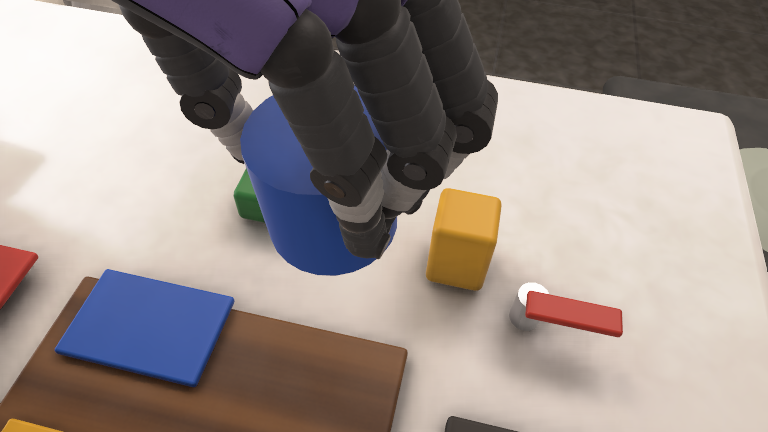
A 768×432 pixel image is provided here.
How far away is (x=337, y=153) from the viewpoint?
0.387 feet

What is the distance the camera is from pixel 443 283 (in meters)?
0.382

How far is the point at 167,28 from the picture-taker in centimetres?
10.2

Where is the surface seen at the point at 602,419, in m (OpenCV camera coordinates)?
(0.130, 0.121, 0.332)

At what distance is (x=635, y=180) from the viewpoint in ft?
1.482

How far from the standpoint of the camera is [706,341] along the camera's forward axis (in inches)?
14.39

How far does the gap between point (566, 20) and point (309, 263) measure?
1.982 m

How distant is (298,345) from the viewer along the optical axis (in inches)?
13.51

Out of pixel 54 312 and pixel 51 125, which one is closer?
pixel 54 312

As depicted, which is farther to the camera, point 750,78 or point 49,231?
point 750,78

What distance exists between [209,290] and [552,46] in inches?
67.91

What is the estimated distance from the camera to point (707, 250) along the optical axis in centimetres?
41.1

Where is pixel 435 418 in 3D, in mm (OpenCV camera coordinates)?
(30, 120, 330)

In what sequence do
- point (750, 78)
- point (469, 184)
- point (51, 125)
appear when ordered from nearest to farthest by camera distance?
point (469, 184)
point (51, 125)
point (750, 78)

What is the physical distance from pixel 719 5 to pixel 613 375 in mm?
2170

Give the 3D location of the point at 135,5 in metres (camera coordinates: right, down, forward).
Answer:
(-0.044, -0.037, 0.098)

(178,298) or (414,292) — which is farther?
(414,292)

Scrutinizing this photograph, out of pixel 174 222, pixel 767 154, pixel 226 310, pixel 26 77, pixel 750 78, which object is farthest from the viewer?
pixel 750 78

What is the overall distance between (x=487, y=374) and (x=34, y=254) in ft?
1.007

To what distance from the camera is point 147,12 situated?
0.325 ft

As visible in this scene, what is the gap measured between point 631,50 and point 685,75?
0.612 ft

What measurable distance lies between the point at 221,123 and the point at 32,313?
26.5 cm

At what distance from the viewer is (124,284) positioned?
35.9 centimetres
